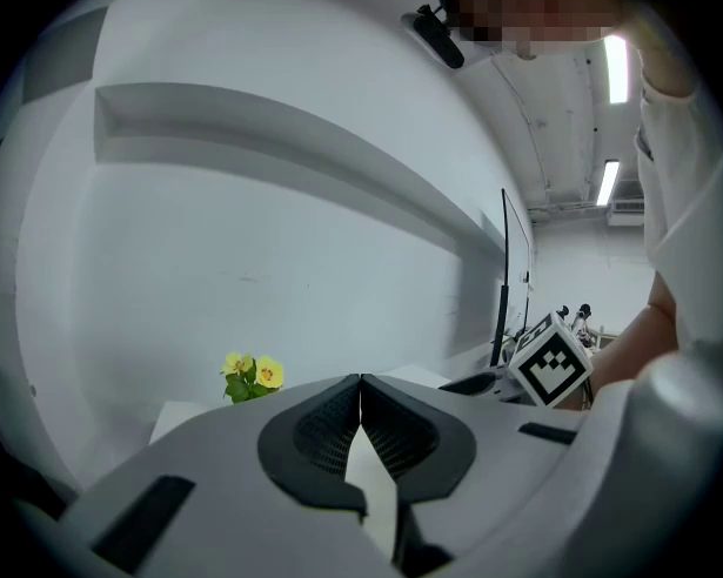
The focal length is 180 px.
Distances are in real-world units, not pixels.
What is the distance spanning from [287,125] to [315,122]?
86mm

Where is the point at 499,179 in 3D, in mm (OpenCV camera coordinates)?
(1363, -1072, 1316)

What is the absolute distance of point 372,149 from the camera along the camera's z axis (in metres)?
0.472

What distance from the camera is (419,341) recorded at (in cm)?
87.5

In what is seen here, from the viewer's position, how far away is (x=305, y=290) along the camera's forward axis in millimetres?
538

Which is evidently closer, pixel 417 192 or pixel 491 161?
pixel 417 192

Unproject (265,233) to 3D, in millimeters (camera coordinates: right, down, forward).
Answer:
(-278, -161, 459)

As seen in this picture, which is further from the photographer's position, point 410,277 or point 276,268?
point 410,277

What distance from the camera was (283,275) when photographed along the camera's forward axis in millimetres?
499

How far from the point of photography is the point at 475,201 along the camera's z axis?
0.891 m

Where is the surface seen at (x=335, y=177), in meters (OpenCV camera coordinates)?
(-0.091, -0.397, 0.564)

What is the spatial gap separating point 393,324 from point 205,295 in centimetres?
68.6

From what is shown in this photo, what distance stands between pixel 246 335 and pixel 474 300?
1447mm

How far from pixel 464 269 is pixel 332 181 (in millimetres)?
1030

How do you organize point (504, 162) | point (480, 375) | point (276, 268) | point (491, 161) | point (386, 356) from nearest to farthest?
point (480, 375), point (276, 268), point (386, 356), point (491, 161), point (504, 162)

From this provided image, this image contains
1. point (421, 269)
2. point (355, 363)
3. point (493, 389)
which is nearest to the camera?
point (493, 389)

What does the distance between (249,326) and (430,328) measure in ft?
2.786

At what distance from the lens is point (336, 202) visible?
0.576 metres

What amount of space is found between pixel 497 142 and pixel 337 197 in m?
2.608

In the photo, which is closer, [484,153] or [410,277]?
[410,277]

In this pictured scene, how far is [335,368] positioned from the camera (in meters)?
0.612

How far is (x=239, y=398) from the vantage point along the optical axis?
0.222 metres

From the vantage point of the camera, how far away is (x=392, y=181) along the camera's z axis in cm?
64.0
